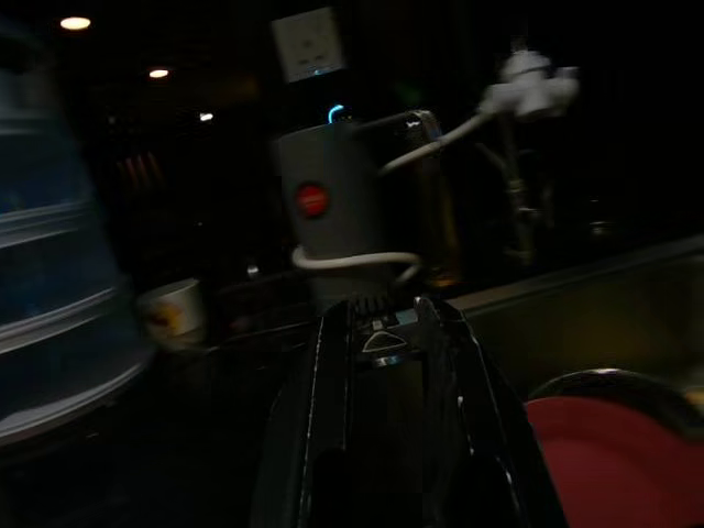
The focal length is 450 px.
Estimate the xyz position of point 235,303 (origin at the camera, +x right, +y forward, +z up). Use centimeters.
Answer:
(-17.5, 66.6, -6.3)

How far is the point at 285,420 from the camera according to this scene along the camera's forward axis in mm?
69

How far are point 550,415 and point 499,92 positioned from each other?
0.960 ft

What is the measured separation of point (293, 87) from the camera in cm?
60.2

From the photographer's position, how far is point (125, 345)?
1.879 feet

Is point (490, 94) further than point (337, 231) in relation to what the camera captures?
No

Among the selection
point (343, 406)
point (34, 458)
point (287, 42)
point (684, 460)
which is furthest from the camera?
point (287, 42)

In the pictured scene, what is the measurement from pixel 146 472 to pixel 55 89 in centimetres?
46.7

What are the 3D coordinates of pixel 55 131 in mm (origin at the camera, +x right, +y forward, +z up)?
(-320, 477, 139)

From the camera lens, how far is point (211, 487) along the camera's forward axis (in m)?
0.303

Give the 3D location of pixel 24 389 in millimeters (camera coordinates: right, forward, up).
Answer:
(-357, 482, -141)

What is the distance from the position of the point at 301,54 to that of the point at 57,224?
362 millimetres

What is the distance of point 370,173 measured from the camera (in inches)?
20.96

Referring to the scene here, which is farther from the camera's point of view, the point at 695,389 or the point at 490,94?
the point at 695,389

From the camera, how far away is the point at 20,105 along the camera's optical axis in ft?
1.603

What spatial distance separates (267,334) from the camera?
0.574m

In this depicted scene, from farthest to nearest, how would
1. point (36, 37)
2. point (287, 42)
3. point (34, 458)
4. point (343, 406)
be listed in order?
point (287, 42) → point (36, 37) → point (34, 458) → point (343, 406)

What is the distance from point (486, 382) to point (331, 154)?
454mm

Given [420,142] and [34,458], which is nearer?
[34,458]

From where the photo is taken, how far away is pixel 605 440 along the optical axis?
1.144 feet

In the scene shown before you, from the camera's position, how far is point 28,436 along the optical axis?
0.446 meters

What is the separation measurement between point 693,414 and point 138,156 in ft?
2.285

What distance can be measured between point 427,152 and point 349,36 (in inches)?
7.98
